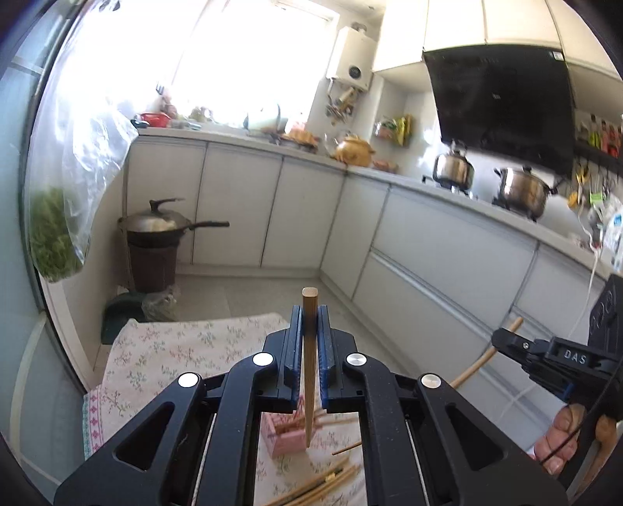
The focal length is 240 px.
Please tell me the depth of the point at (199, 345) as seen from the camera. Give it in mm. Roughly 501 millimetres
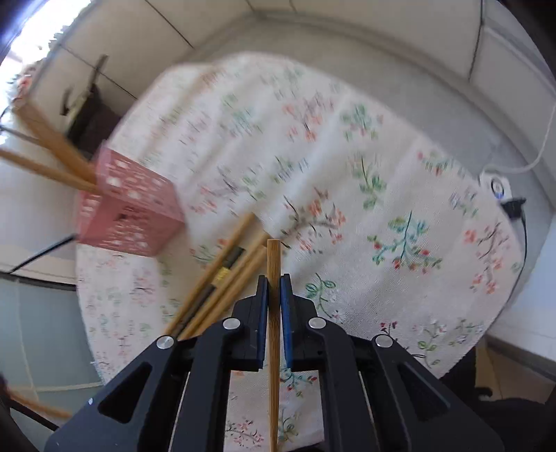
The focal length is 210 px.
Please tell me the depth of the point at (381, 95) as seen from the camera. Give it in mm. Roughly 434 millimetres
